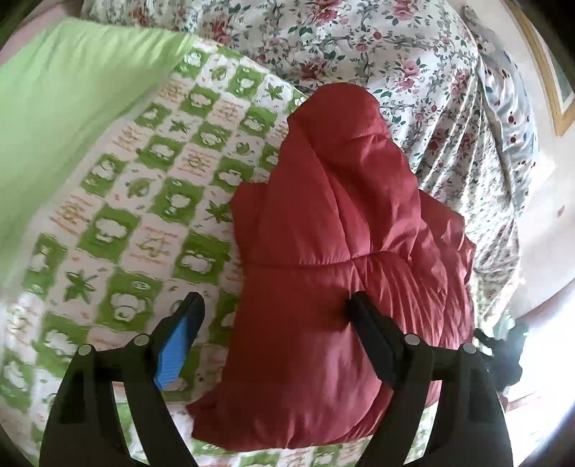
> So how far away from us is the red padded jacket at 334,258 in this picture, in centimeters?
~12.2 cm
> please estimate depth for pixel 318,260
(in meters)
~0.120 m
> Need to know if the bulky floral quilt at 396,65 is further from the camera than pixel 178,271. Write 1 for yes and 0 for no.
1
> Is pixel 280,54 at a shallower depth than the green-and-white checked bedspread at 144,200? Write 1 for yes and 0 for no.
0
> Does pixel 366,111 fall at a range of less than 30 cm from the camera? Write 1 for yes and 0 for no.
1
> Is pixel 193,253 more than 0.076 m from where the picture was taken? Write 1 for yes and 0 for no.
1
